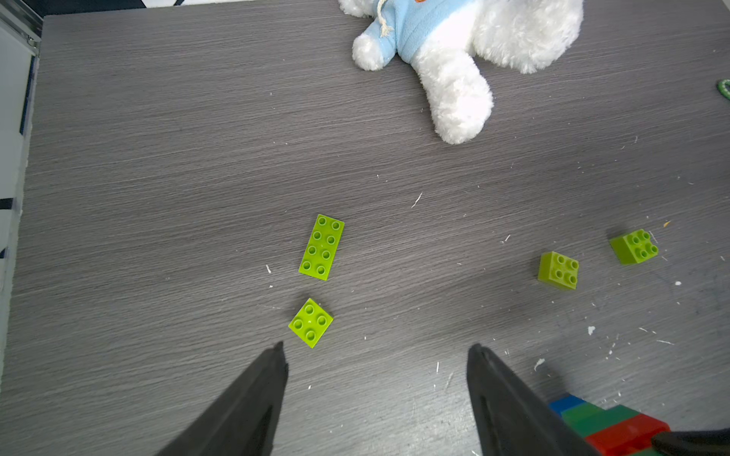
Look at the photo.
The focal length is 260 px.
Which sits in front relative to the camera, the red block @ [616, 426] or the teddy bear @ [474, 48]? The red block is closer.
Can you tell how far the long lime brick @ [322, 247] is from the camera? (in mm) Maybe 279 millimetres.
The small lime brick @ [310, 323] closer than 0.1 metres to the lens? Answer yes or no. no
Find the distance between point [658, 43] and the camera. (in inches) The depth is 17.1 inches.
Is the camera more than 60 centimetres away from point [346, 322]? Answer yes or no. no
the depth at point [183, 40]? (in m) Maybe 0.354 metres.
